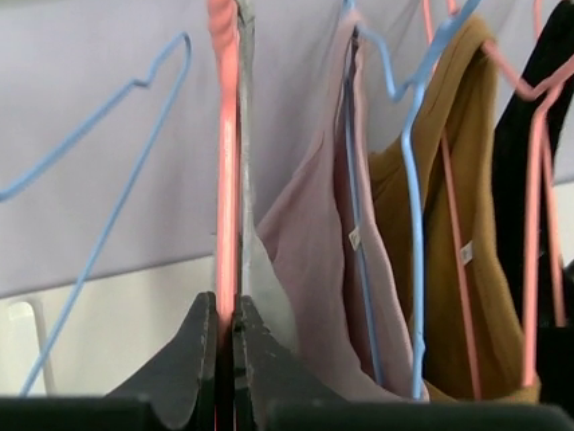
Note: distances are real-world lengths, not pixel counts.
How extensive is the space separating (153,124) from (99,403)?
459 mm

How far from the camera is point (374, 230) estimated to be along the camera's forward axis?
0.990 ft

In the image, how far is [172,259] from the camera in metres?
0.659

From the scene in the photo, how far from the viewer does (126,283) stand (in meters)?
0.641

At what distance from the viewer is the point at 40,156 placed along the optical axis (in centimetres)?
45.6

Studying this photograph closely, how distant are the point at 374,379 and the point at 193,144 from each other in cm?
30.3

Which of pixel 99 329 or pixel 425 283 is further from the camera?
pixel 99 329

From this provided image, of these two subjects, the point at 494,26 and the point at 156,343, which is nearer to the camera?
the point at 494,26

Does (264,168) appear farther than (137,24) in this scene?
Yes

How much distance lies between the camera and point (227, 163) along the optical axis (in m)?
0.131

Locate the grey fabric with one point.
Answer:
[266,296]

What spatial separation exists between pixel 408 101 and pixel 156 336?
0.383 meters

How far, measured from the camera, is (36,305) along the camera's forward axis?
61.1cm

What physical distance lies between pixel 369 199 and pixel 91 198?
32.4cm

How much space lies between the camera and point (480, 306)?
0.318 meters

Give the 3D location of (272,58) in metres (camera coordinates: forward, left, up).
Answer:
(0.452, 0.013, 0.133)

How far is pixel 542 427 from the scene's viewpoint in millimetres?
34

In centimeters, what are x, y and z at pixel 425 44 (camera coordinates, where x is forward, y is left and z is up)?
(49.2, -12.4, 15.4)
